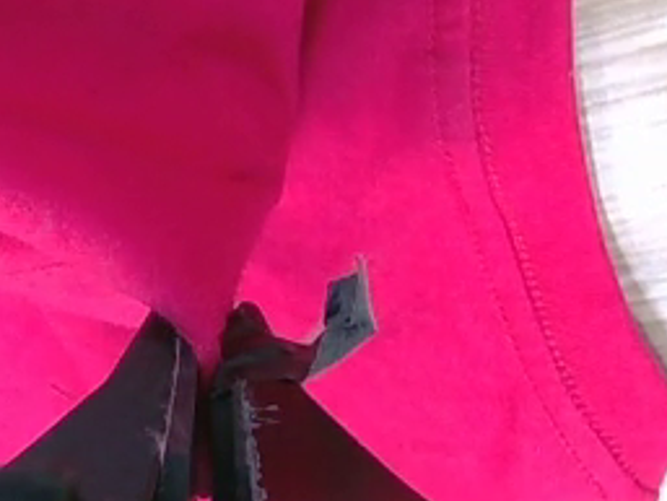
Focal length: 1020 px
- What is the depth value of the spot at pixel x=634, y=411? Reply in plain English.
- The spot at pixel x=634, y=411 sits 202 millimeters from the camera.
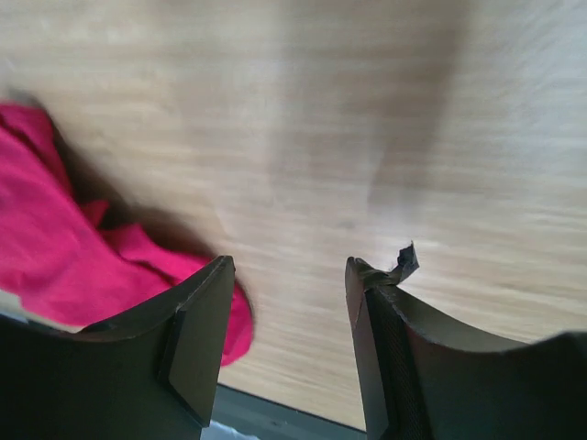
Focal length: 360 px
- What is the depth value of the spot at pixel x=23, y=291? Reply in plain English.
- The spot at pixel x=23, y=291 sits 241 millimeters from the camera.
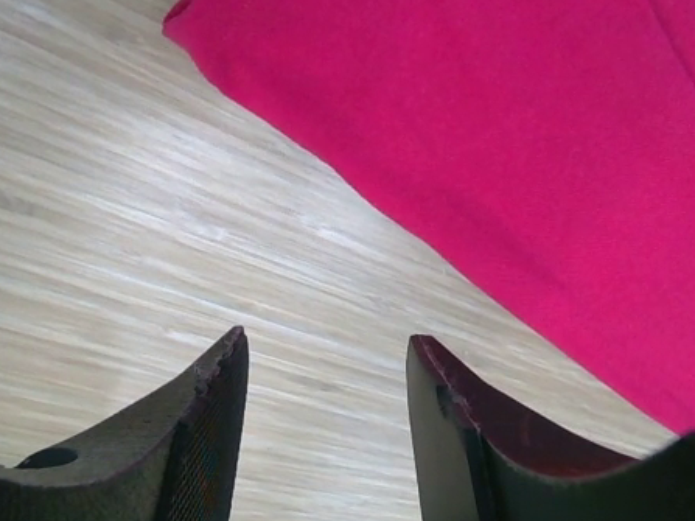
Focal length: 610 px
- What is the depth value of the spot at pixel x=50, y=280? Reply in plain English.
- The spot at pixel x=50, y=280 sits 224 millimeters from the camera.
